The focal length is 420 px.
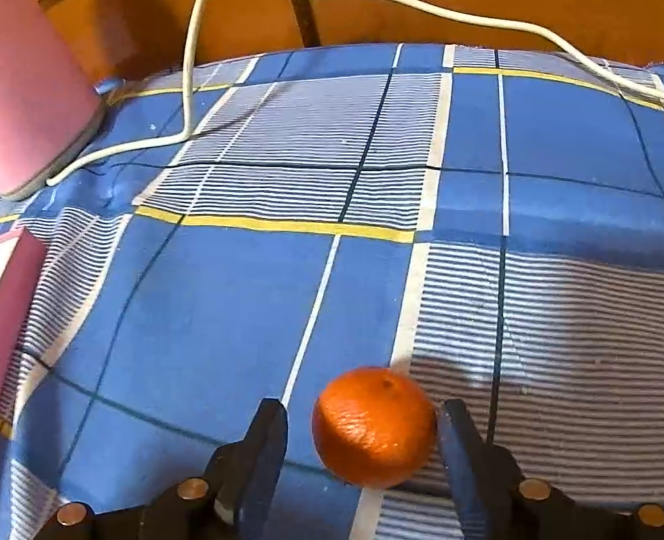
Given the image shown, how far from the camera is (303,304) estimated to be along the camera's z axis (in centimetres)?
18.1

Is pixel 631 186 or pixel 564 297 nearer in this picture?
pixel 564 297

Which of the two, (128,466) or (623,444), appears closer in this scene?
(623,444)

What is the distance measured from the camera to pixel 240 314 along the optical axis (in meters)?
0.184

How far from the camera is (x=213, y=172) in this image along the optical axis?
9.96 inches

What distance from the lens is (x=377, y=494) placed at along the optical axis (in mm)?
127

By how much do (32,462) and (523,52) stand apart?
402 millimetres

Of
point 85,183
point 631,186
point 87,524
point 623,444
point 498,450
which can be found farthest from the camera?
point 85,183

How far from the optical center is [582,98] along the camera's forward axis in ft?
0.753

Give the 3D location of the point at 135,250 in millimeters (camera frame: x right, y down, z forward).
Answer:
(-113, -13, 222)

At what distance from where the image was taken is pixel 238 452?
0.292 ft

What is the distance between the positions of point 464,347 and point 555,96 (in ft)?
0.637

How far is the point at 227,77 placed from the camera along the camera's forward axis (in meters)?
0.344

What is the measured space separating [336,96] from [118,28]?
313mm

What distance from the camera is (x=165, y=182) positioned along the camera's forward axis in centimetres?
25.7

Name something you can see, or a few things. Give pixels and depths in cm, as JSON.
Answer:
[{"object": "orange tangerine", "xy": [374, 426], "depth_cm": 11.3}]

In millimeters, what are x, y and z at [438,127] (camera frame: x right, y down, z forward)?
(63, -87, 236)

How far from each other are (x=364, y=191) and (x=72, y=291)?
174 millimetres
